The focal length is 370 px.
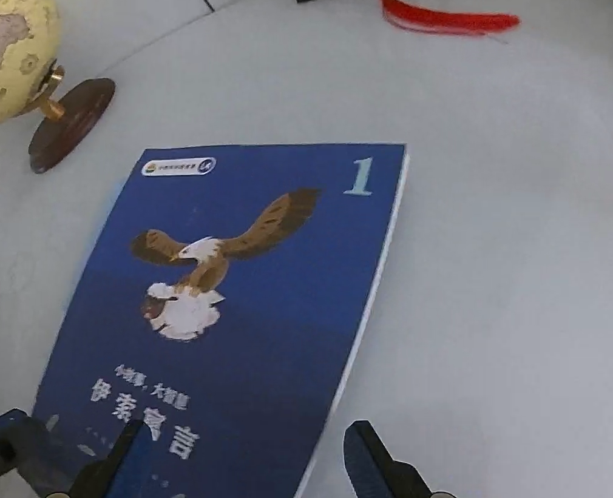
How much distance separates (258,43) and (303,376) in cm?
27.4

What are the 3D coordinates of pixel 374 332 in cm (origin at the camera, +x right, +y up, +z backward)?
(2.7, -3.2, -14.3)

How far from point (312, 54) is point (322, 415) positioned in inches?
9.33

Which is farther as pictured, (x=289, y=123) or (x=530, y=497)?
(x=289, y=123)

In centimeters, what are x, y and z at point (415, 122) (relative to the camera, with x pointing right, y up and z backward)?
(5.9, 6.9, -18.8)

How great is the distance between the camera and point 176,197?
0.632 ft

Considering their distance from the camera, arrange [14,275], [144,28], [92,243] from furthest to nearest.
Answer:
1. [144,28]
2. [14,275]
3. [92,243]

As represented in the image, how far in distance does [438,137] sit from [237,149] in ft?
0.342

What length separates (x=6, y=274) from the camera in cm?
27.6

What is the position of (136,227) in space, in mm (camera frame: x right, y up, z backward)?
(-93, 15, -194)

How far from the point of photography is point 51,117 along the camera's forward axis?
1.114 ft

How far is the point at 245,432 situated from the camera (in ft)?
0.400

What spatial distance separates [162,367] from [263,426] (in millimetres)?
55

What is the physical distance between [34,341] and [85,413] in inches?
4.36

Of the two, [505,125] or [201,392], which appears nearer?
[201,392]

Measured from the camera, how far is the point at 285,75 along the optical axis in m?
0.244

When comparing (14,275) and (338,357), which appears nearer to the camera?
(338,357)

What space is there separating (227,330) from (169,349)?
0.030 m

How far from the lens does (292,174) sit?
0.171m

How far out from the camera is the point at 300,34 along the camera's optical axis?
0.881ft

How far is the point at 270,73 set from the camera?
0.253 m

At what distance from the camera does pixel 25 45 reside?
223mm

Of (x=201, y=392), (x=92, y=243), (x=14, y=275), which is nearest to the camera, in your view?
(x=201, y=392)
